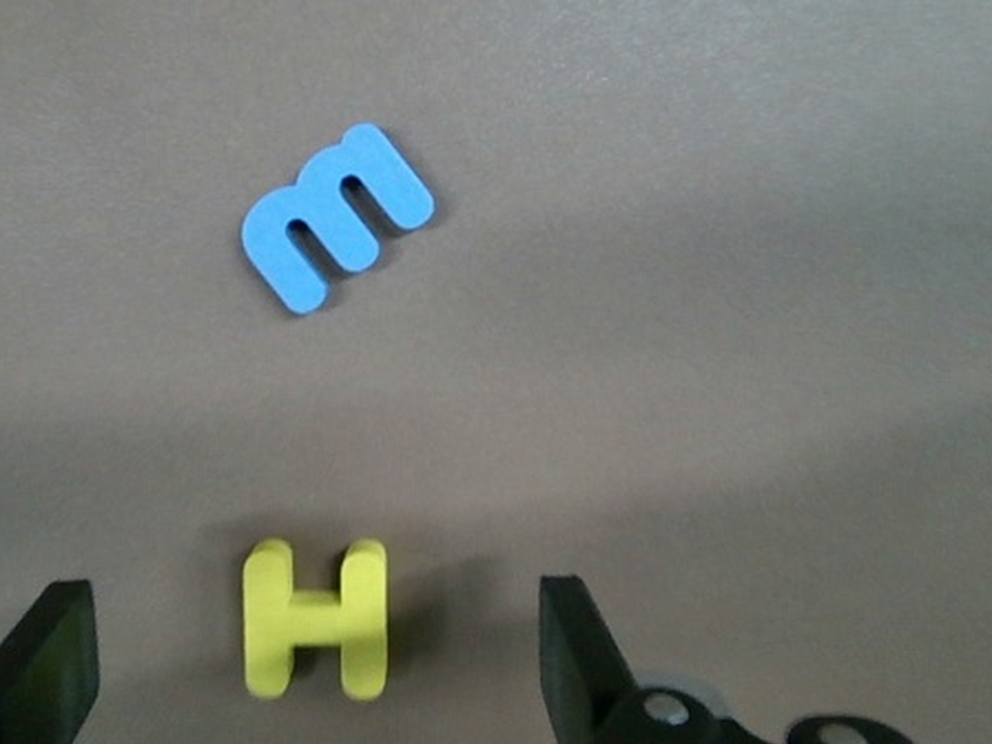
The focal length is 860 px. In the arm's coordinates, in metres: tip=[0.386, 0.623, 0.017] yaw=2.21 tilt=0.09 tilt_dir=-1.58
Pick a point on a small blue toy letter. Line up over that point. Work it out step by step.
Small blue toy letter: pixel (362, 160)
Spot straight below the gripper: (331, 555)
Offset right in the image ≈ 0.008 m
Offset up in the image ≈ 0.084 m
Image right, in the arm's axes = (cos(yaw), sin(yaw)) = (cos(2.21), sin(2.21)) = (-0.597, 0.803)
Image up, in the arm's axes = (-sin(yaw), cos(yaw)) = (-0.803, -0.597)
Move = offset right · image right + offset up · image up = 0.008 · (-0.597, 0.803) + 0.084 · (-0.803, -0.597) = (-0.072, -0.044) m
Target = tip + move = (0.386, 0.623) + (-0.072, -0.044) = (0.314, 0.579) m
Distance to move = √((-0.072)² + (-0.044)²) = 0.084 m
Lined up before the move (within 0.02 m)? 0.084 ≥ 0.02, so no
